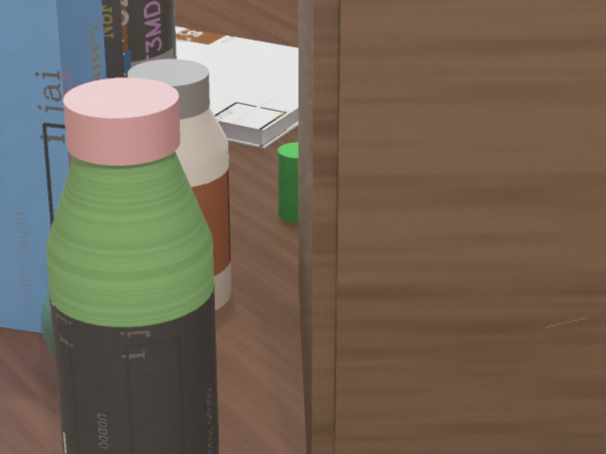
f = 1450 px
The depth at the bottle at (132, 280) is thirty-eight centimetres.
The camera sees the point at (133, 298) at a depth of thirty-eight centimetres.
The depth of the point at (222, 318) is fifty-six centimetres.
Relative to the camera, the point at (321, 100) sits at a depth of thirty-six centimetres.
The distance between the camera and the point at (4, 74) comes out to fifty centimetres.
